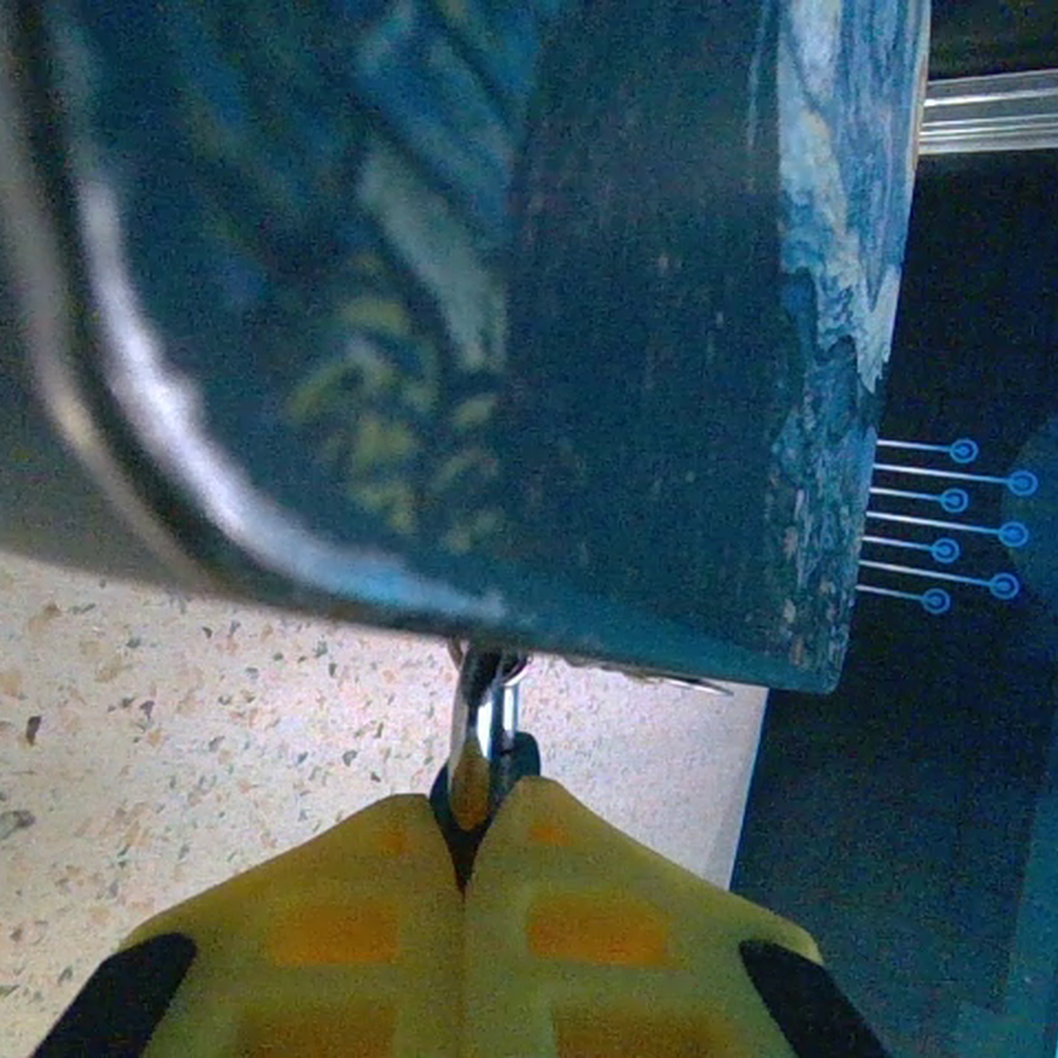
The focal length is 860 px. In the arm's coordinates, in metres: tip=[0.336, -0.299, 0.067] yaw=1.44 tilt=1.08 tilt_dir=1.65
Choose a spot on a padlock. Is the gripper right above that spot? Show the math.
Padlock: pixel (472, 776)
Where the gripper would land: (124, 720)
Error right in the picture ≈ -0.003 m
Error up in the picture ≈ 0.011 m (measured parallel to the ground, though from here the point appears below the landing spot)
Picture right, in the arm's axes = (cos(yaw), sin(yaw)) = (cos(1.44), sin(1.44)) = (0.130, 0.991)
Picture up, in the arm's axes = (-sin(yaw), cos(yaw)) = (-0.991, 0.130)
Move = error right · picture right + error up · picture up = -0.003 · (0.130, 0.991) + 0.011 · (-0.991, 0.130) = (-0.011, -0.002) m
Target = tip + move = (0.336, -0.299) + (-0.011, -0.002) = (0.325, -0.301) m
Length of the move = √((-0.011)² + (-0.002)²) = 0.011 m
Lined up (within 0.02 m)? 0.011 < 0.02, so yes
